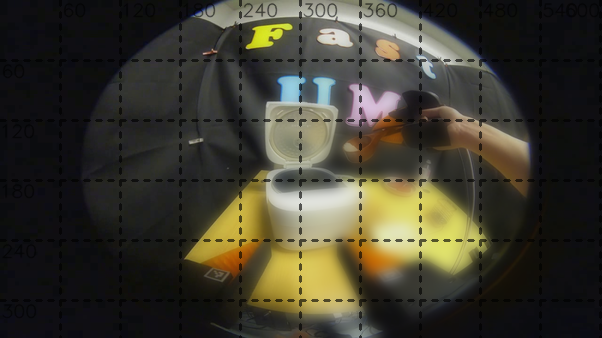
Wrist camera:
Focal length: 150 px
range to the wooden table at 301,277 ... 27.0 cm
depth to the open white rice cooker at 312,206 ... 28.7 cm
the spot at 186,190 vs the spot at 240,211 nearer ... the spot at 240,211
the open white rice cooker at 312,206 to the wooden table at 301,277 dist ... 20.4 cm
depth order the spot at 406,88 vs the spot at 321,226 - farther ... the spot at 406,88
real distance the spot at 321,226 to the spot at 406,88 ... 106.2 cm
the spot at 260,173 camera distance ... 86.5 cm
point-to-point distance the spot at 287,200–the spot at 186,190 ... 74.8 cm
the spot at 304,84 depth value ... 72.5 cm
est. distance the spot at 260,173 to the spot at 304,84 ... 65.6 cm
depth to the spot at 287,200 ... 29.4 cm
